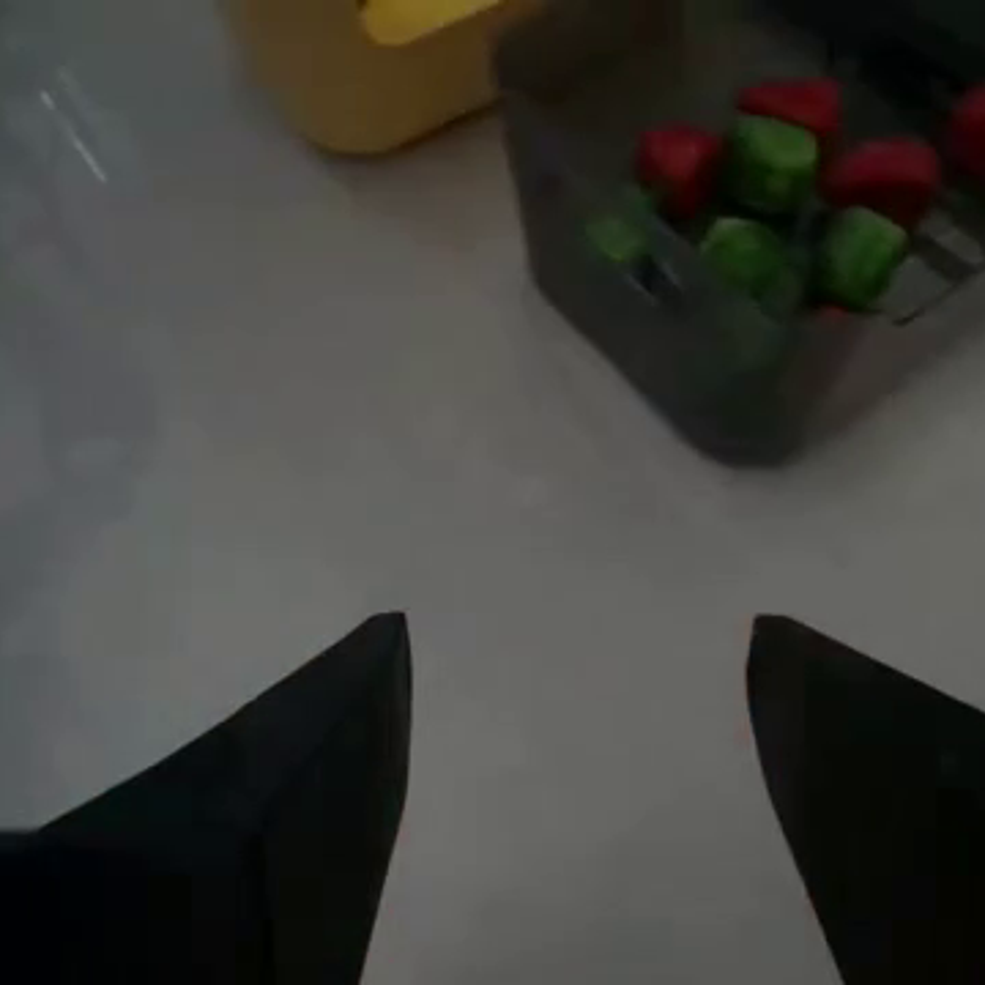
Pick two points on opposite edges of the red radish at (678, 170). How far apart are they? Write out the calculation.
Real size ≈ 2.7 cm
Endpoints: (638, 157), (713, 182)
Apparent size = √((713 − 638)² + (182 − 157)²) = 79 px
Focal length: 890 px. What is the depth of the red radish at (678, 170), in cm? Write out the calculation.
Depth = focal length × real size / apparent size = 890 × 2.7 / 79 = 30.4 cm
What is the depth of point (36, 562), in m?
0.266
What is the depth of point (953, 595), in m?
0.249
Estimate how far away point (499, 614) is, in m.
0.253
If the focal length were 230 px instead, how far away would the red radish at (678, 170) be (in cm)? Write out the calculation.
Depth = focal length × real size / apparent size = 230 × 2.7 / 79 = 7.9 cm
